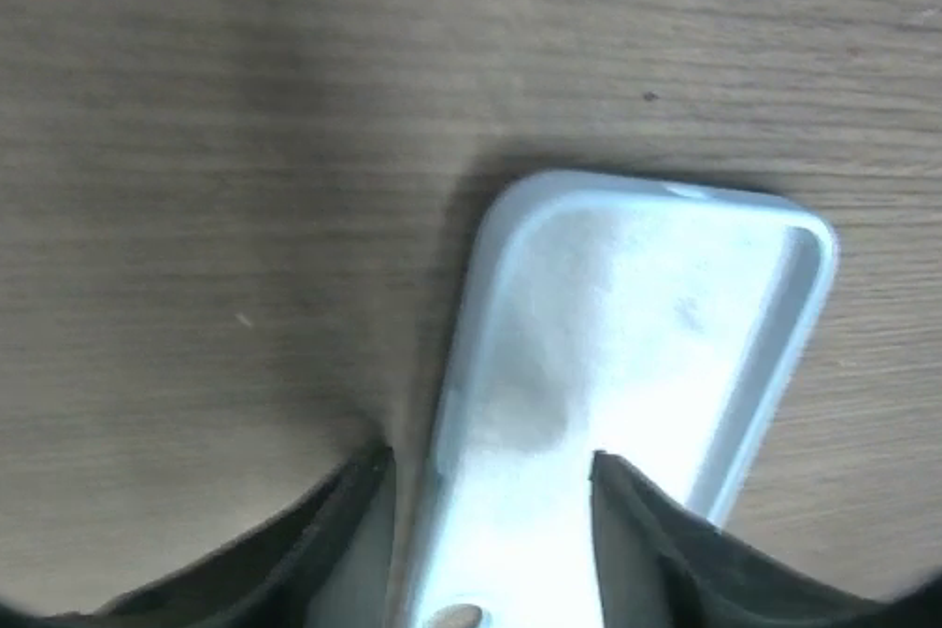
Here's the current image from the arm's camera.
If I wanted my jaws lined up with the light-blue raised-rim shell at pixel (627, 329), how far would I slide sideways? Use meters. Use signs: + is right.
+0.028
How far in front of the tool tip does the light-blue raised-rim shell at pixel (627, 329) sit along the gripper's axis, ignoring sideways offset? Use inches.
0.8
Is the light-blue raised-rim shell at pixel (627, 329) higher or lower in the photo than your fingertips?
higher
